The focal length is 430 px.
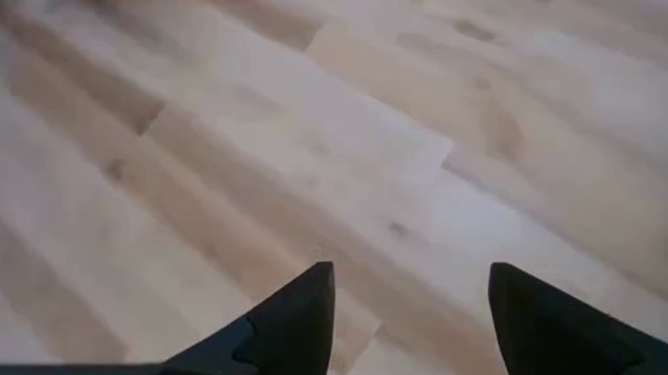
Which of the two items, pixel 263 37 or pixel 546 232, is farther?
pixel 263 37

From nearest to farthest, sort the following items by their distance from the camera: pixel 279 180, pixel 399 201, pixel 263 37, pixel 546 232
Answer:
pixel 546 232 < pixel 399 201 < pixel 279 180 < pixel 263 37

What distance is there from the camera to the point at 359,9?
0.356 metres

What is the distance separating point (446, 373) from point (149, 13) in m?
0.413

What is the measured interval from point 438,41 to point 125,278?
1.011ft

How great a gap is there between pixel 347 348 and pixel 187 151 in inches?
8.22

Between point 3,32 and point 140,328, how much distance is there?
0.374m

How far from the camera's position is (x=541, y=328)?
0.249 ft

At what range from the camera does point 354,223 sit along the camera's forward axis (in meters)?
0.304

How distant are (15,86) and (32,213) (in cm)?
14.7

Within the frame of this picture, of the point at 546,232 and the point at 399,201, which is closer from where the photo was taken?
the point at 546,232

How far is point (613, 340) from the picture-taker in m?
0.061

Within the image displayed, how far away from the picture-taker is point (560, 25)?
0.296 meters

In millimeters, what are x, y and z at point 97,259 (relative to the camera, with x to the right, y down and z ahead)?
(-194, 60, 367)

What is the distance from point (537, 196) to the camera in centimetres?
26.8

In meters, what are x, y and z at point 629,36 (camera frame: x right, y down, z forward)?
(0.202, -0.104, 0.277)

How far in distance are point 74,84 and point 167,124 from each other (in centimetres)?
12.6

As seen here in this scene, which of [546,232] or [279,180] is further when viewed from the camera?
[279,180]

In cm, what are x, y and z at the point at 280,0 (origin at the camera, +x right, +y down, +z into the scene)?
(-4.5, -16.2, 38.5)

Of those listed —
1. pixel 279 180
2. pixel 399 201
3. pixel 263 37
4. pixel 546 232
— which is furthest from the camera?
pixel 263 37

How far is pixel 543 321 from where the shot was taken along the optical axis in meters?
0.075

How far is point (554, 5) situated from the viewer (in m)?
0.301

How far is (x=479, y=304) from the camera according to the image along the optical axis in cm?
26.1
